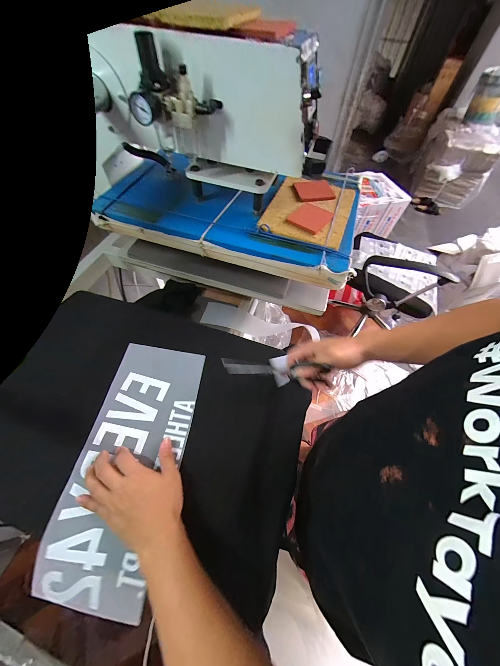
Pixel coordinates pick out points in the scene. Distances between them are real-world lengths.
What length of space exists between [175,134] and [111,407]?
20.62 inches

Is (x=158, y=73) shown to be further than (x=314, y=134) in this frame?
No

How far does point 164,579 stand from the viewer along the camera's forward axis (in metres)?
0.250

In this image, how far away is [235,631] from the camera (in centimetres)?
22.3

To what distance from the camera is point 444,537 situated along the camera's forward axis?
5.70 inches

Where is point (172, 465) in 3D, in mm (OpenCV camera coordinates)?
(-120, 205, 354)

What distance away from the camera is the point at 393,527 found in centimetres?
19.3

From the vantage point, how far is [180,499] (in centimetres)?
32.8

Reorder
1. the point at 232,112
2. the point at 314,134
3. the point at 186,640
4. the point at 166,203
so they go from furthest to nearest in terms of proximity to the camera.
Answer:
the point at 166,203, the point at 314,134, the point at 232,112, the point at 186,640

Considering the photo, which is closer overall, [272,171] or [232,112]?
[232,112]

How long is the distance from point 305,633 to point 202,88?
1064 mm

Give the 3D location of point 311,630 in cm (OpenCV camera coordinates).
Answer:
(12.9, 62.4, 48.2)

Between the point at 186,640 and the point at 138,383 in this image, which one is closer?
the point at 186,640

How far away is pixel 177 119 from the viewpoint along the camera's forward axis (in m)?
0.393

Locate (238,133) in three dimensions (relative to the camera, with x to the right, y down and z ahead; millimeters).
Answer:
(-20, -365, 419)

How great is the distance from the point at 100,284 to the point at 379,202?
1582mm

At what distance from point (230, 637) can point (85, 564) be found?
22.7 centimetres

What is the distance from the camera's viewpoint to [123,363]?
452 mm

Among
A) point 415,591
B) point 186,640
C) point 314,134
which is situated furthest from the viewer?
point 314,134

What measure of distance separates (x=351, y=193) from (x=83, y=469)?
0.804 metres

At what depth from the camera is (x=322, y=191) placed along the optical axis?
22.74 inches

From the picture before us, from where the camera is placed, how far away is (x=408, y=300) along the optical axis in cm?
107.1

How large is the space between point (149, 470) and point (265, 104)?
58.9 centimetres
